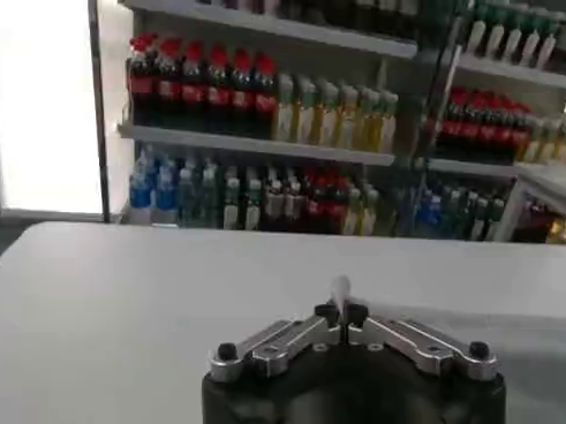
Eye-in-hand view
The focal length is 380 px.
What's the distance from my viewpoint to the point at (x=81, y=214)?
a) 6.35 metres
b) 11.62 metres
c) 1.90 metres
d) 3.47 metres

c

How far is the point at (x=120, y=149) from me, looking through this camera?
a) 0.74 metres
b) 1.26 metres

b

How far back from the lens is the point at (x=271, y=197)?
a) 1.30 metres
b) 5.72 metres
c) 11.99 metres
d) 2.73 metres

a

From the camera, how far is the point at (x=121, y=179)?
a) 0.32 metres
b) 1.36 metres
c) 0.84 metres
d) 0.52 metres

b

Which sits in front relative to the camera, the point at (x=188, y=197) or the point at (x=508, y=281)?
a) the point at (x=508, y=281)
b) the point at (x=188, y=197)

a

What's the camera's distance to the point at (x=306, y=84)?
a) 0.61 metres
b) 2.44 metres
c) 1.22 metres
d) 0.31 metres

c

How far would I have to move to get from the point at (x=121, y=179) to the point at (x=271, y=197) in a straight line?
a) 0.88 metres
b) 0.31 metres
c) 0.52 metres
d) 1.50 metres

c

